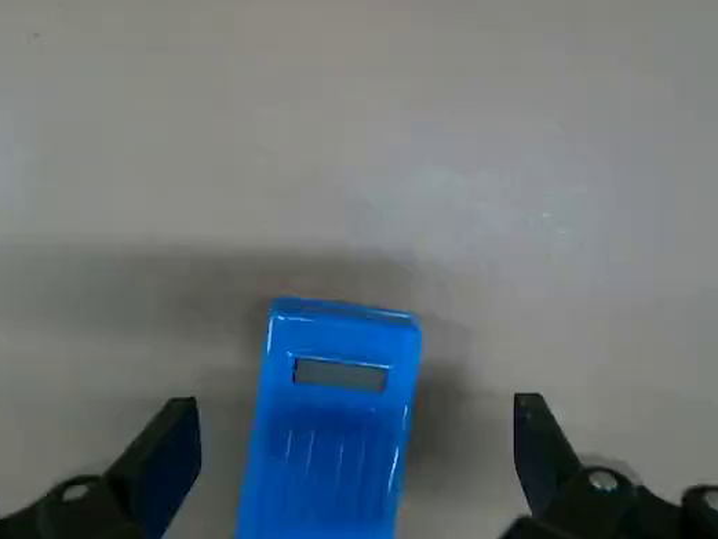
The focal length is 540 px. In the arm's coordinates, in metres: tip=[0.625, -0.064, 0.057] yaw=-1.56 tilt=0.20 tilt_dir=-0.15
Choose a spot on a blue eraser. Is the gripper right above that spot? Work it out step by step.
Blue eraser: at (341, 361)
Spot straight below the gripper: (362, 384)
Error right in the picture: about -0.007 m
Error up in the picture: about 0.007 m
Picture right, in the arm's axes = (cos(yaw), sin(yaw)) = (cos(-1.56), sin(-1.56)) = (0.011, -1.000)
Picture up, in the arm's axes = (-sin(yaw), cos(yaw)) = (1.000, 0.011)
Move = error right * picture right + error up * picture up = -0.007 * (0.011, -1.000) + 0.007 * (1.000, 0.011) = (0.007, 0.007) m
Goal = tip + move = (0.625, -0.064) + (0.007, 0.007) = (0.632, -0.057) m
Distance to move = sqrt(0.007^2 + 0.007^2) = 0.010 m
Lined up (within 0.02 m)? 0.010 < 0.02, so yes
